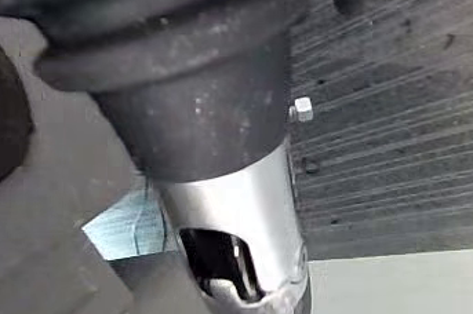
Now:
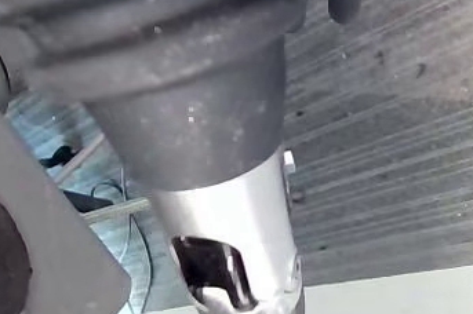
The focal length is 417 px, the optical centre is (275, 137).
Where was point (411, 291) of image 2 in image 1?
[421, 269]
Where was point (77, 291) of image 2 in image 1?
[78, 163]
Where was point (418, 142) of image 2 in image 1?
[440, 117]
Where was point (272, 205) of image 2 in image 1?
on the gripper
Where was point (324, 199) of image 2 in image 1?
[339, 171]
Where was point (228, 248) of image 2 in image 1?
on the gripper
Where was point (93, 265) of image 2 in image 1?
[96, 142]
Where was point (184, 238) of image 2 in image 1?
on the gripper
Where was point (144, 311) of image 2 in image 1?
hidden
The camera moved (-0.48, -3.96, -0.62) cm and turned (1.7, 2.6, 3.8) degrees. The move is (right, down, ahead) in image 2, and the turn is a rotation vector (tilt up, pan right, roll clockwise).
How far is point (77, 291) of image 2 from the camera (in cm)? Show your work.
In image 1: (78, 163)
Lens distortion: small
With the camera's turn undone = (78, 163) rotated by (-1.7, -2.6, -3.8) degrees = (56, 190)
Parallax in y = 190 - 291 = -101 px
Pixels from centre = 190 - 137 = 53 px
Depth = (focal length · move down - pixels from centre · move ahead) / parallax = (417 · (-3.96) - 53 · (-0.62)) / (-101) = (-1651.32 - (-32.86)) / (-101) = -1618.46 / (-101) = 16.0 cm
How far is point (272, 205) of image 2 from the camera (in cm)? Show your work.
In image 1: it moves with the camera, so can't triangulate
Depth by eye ≈ 6.9 cm
